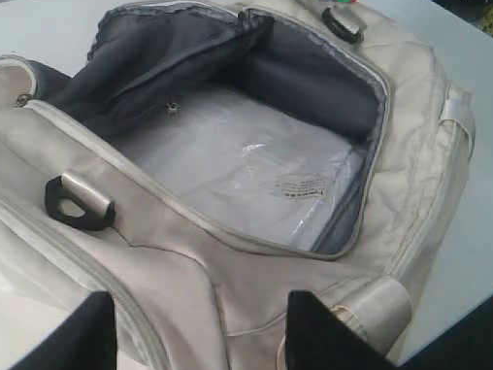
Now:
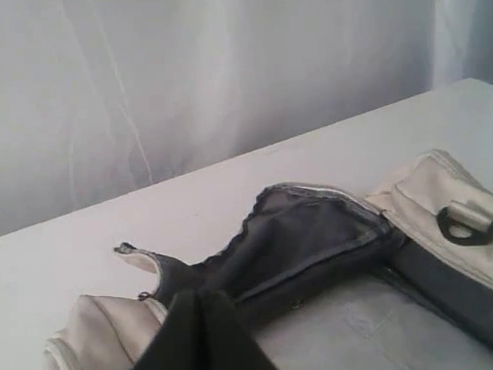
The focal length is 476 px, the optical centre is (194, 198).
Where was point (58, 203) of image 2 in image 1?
out of view
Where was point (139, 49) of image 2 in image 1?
out of view
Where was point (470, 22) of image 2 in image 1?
out of view
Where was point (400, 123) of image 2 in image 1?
out of view
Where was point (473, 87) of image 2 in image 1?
out of view
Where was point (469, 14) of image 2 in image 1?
out of view
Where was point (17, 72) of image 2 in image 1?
out of view
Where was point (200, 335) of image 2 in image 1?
on the gripper
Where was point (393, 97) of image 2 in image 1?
out of view
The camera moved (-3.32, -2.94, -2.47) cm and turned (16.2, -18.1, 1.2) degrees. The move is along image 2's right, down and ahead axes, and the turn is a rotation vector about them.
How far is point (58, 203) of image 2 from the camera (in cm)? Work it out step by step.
Same point in image 1: out of view, so can't triangulate
Estimated depth: about 88.6 cm
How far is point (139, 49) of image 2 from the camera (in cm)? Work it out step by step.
Same point in image 1: out of view, so can't triangulate
Estimated depth: about 80.0 cm
